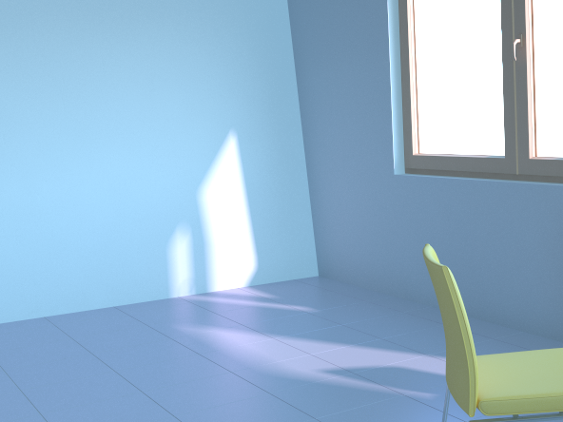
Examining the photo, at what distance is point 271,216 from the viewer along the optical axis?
5.50 meters

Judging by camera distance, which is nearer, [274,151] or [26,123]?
[26,123]

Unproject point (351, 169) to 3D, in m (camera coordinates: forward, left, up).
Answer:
(5.15, -0.43, 0.25)

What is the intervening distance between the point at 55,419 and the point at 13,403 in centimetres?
31

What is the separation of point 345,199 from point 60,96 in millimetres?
1786

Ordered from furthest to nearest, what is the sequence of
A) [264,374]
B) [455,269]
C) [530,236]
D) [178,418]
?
[455,269]
[530,236]
[264,374]
[178,418]

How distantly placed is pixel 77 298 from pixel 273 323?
49.5 inches

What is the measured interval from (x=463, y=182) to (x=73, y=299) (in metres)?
2.33

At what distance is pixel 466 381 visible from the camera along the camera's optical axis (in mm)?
2031

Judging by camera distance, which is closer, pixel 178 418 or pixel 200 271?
pixel 178 418

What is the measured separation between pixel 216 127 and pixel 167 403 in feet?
7.93

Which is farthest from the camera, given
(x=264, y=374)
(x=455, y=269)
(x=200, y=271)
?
(x=200, y=271)

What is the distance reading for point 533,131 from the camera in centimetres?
387

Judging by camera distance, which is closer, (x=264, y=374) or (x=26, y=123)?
(x=264, y=374)

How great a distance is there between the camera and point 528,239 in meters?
3.86

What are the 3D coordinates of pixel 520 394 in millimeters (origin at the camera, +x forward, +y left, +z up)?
(2018, -578, -446)

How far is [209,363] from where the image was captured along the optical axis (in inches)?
149

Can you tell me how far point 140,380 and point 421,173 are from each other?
1945mm

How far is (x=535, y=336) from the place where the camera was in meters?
3.86

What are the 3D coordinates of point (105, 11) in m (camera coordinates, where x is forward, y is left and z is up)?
(5.08, 1.04, 1.19)

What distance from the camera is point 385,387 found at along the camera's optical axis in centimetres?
330

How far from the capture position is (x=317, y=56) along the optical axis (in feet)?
17.6

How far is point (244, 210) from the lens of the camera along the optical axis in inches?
213
